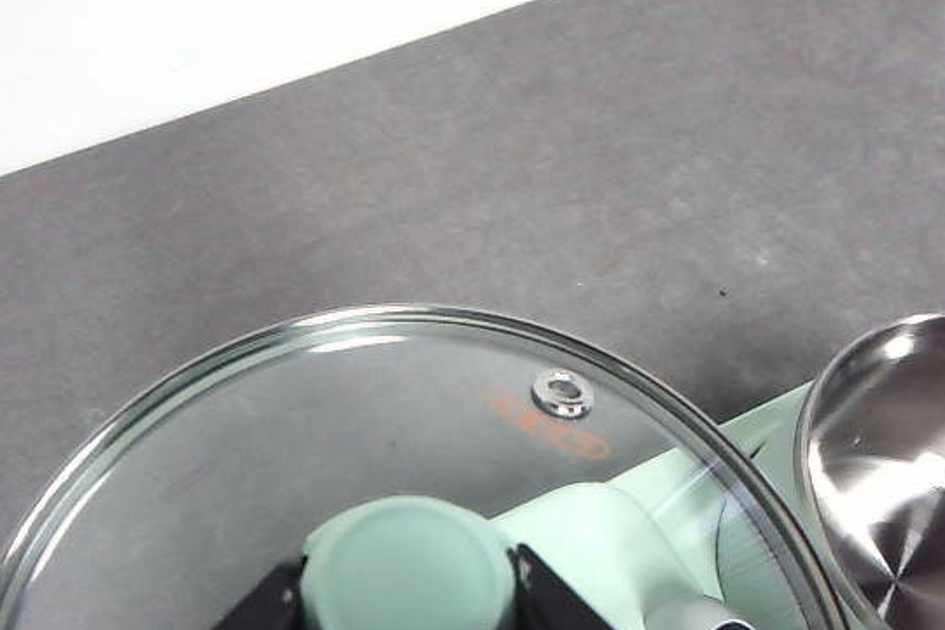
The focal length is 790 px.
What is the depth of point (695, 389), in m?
0.45
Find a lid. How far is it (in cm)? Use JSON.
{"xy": [462, 419], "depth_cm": 17.2}
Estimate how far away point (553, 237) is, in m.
0.50
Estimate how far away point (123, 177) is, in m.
0.53
